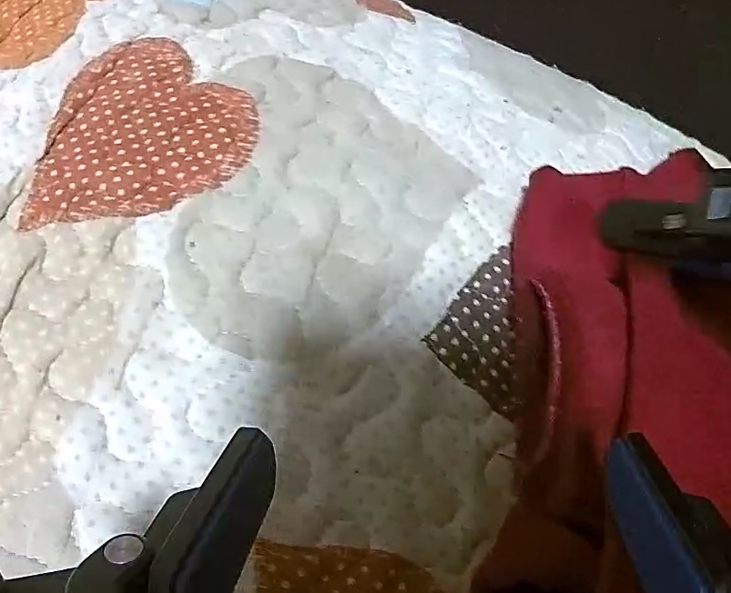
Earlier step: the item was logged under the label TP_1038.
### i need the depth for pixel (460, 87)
Roughly 25.0 centimeters.

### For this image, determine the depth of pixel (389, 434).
The depth is 16.3 centimeters.

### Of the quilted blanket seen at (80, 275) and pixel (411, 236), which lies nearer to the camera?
The quilted blanket seen at (80, 275) is nearer.

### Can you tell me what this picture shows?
A close view from a gripper shows a red piece of fabric lying on a pale quilt decorated with hearts and polka-dot patches.

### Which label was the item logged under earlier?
TP_1038

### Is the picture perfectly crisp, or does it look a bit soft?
A bit soft

